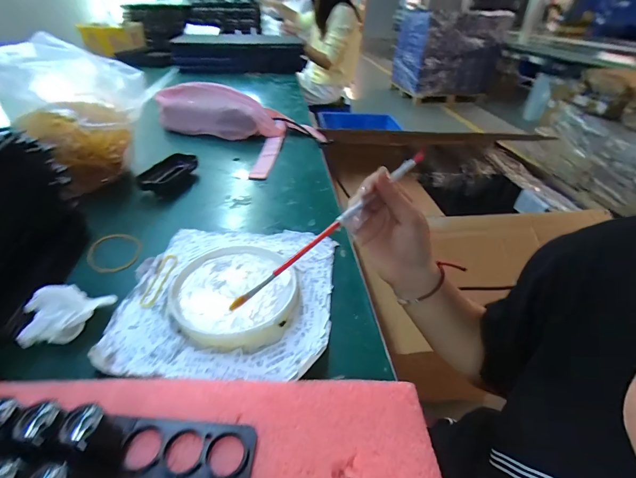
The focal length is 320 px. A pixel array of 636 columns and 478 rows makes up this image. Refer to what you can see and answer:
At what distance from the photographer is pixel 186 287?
0.317m

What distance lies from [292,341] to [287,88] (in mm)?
938

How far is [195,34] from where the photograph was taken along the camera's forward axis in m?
1.446

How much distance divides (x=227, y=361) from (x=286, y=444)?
8.5 cm

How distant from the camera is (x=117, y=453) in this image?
0.201 meters

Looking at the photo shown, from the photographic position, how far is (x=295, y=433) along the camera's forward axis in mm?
219

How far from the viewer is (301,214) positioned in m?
0.447

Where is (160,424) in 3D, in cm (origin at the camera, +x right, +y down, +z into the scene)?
(-10.6, 12.5, 21.6)

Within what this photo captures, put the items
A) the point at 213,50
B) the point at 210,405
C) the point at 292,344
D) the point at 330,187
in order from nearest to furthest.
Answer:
the point at 210,405 < the point at 292,344 < the point at 330,187 < the point at 213,50

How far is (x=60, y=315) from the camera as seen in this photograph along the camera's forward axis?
275 mm

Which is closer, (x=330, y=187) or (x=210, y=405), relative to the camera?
(x=210, y=405)

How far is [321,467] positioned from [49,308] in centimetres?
25.7

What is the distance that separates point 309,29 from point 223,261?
2.412 meters

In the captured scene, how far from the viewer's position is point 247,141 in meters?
0.665

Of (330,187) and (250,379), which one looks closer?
(250,379)

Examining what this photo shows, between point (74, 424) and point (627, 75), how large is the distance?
2.556m

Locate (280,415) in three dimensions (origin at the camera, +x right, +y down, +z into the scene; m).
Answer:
(-0.026, 0.125, 0.227)

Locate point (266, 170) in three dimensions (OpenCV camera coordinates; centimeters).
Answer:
(-8.8, -11.8, 55.2)

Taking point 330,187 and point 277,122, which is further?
point 277,122

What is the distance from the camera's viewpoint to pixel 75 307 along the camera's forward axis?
0.922ft

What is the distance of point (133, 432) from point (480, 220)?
0.622 meters

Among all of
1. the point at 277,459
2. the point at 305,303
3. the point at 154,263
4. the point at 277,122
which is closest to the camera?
the point at 277,459

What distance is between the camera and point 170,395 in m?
0.234
